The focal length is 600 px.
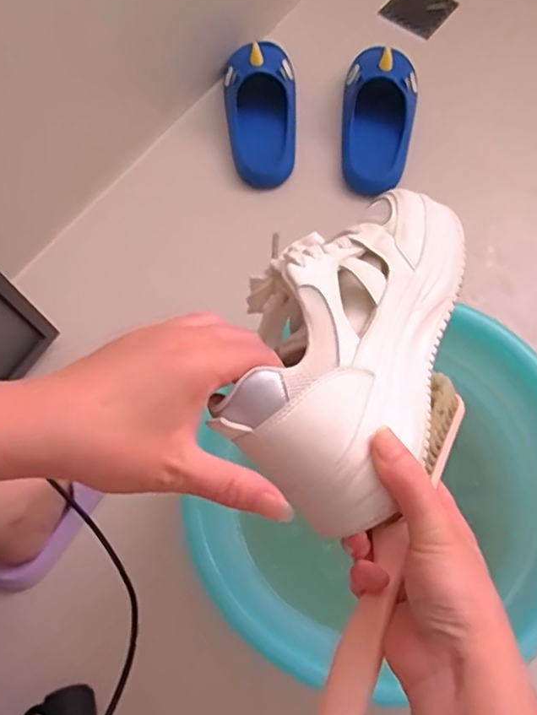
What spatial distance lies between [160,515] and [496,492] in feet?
1.262

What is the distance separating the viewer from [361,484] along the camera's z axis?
0.998 ft

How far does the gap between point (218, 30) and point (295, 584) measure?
2.470 ft

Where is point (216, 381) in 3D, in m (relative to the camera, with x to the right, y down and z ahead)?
(-0.024, 0.012, 0.284)

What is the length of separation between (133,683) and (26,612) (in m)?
0.140

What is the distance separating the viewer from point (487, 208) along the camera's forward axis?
81.7 cm

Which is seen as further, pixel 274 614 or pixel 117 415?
pixel 274 614

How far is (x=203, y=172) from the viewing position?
2.827ft

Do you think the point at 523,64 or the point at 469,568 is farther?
the point at 523,64

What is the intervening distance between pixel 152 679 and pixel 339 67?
872 millimetres

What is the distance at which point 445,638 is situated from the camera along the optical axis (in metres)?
0.273

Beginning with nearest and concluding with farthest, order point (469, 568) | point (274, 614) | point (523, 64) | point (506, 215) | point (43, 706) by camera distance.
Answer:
point (469, 568) → point (274, 614) → point (43, 706) → point (506, 215) → point (523, 64)

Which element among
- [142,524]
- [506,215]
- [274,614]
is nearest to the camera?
[274,614]

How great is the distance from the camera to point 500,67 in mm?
928

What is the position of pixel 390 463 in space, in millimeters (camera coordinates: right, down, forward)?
(61, 53, 299)

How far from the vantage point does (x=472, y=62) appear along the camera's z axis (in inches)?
36.86

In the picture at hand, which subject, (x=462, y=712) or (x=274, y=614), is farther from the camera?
(x=274, y=614)

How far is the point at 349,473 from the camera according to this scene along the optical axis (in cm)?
30.4

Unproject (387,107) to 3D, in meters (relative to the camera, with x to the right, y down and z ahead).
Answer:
(0.162, -0.340, 0.820)

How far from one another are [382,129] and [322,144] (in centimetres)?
9.6

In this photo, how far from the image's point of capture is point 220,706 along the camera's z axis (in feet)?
2.088

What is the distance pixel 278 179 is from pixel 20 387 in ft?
2.142

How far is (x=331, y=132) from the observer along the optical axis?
0.891 m
